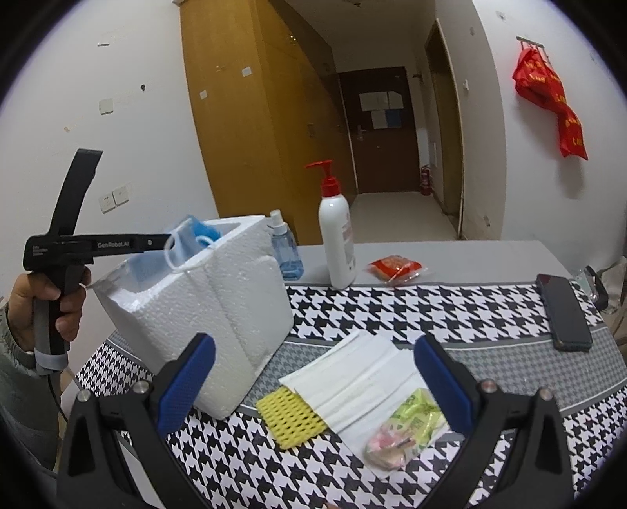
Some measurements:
- What's the distance from my viewpoint to the point at (270, 174)?
(A) 138 cm (B) 56 cm (C) 88 cm (D) 36 cm
- A
- When you look at this photo, can you tell me which of the two, the point at (397, 130) or the point at (222, 145), is positioned farther away from the camera that took it?
(A) the point at (222, 145) (B) the point at (397, 130)
- B
- Give me the range from the camera to the point at (402, 144).
(A) 1493 cm (B) 685 cm (C) 144 cm (D) 314 cm
- D
- What's the length of the vector from the point at (222, 145) to the point at (311, 227)?
(A) 52 cm (B) 29 cm (C) 159 cm (D) 91 cm
- D
